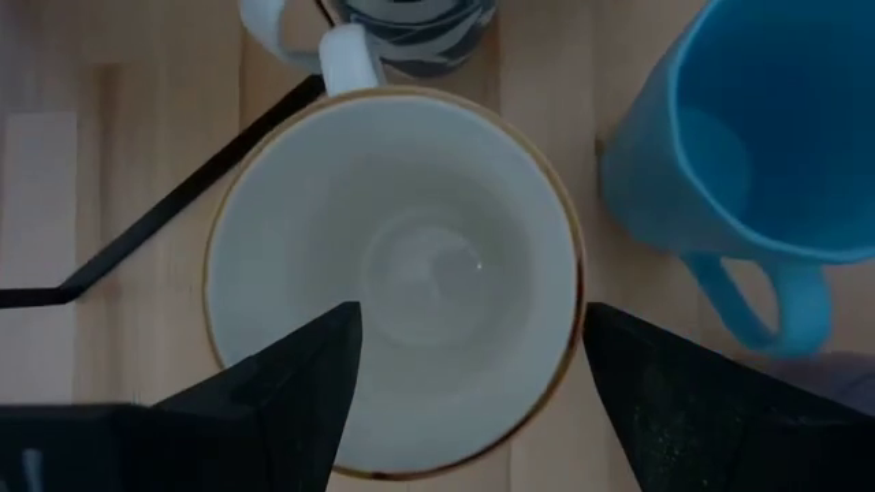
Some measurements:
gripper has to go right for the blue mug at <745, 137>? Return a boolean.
true

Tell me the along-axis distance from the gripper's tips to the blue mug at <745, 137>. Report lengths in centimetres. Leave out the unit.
11.3

